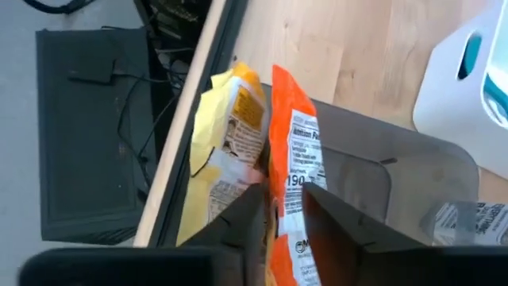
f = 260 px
> does the tool need to go right to center on the yellow packet at pixel [226, 136]
Answer yes or no.
no
> What's the distance from the claw tips to the orange food packet at pixel [293, 159]? In cm, please. No need to be exact. Reply in plain English.
The distance from the fingertips to the orange food packet at pixel [293, 159] is 2cm.
> How deep is the yellow packet at pixel [226, 136] relative to the fingertips, in the gripper's pointing direction? In cm, please. No need to be exact. Reply in plain English.
The forward distance from the fingertips along the approach axis to the yellow packet at pixel [226, 136] is 1cm.
